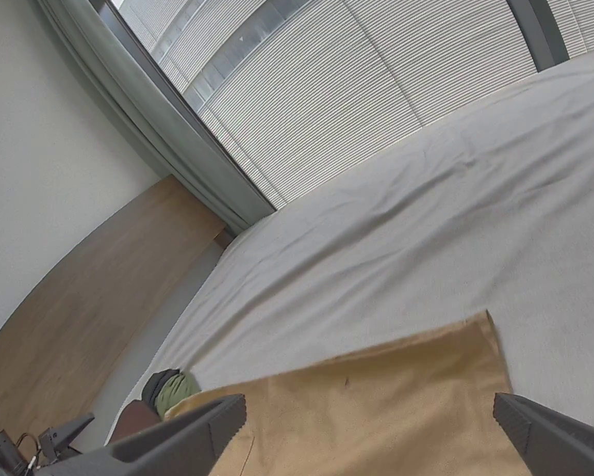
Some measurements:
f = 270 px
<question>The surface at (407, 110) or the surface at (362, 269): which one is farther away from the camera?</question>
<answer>The surface at (407, 110)</answer>
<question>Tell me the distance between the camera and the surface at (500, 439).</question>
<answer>108 millimetres</answer>
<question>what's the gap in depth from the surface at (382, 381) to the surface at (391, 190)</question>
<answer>352 millimetres</answer>
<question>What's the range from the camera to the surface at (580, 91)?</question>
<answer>322 millimetres</answer>
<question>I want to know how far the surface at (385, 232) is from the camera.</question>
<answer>429 millimetres</answer>
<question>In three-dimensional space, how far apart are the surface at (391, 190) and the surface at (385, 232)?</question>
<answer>165 millimetres</answer>
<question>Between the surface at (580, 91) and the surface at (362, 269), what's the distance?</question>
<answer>613 millimetres</answer>
